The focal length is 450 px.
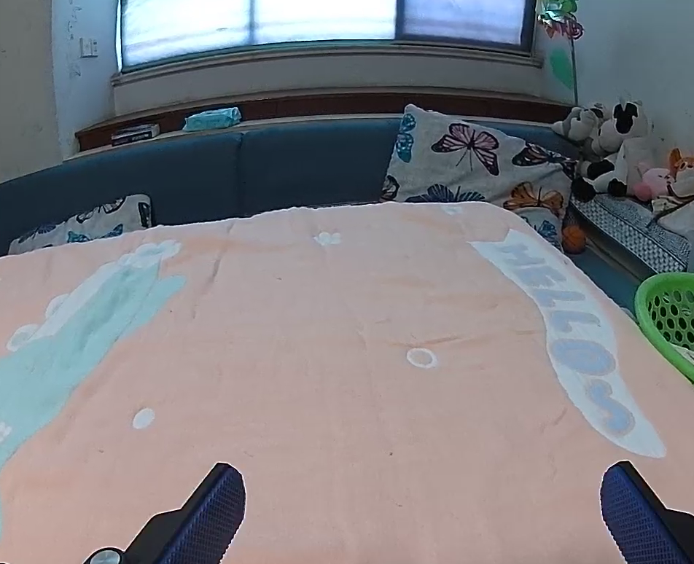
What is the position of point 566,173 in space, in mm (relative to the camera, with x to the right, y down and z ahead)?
(696, -374, 1313)

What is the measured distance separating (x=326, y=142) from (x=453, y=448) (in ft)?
3.984

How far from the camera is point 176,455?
27.4 centimetres

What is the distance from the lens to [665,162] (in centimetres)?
110.7

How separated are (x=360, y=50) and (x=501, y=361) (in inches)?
74.45

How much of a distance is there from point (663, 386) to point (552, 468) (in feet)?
0.500

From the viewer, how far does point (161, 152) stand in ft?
4.334

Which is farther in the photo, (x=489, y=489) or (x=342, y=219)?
(x=342, y=219)

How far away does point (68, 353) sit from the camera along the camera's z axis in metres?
0.391

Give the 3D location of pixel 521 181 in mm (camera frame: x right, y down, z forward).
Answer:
(521, -322, 1280)

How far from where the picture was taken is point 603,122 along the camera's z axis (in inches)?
51.34

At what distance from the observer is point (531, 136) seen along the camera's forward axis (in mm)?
1387

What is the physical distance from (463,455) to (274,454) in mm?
122

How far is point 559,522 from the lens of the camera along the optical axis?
208 mm

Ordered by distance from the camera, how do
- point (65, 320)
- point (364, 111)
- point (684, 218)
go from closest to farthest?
point (65, 320)
point (684, 218)
point (364, 111)

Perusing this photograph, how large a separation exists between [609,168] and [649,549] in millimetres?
1467

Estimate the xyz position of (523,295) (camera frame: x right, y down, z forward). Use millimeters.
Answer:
(185, 12, 447)

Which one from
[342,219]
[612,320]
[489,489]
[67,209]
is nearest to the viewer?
[489,489]

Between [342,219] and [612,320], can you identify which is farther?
[342,219]

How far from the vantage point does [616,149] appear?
123.0 centimetres

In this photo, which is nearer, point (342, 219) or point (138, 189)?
point (342, 219)

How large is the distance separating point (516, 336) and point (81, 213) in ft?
4.749

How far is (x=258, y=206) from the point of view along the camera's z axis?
1.386 m
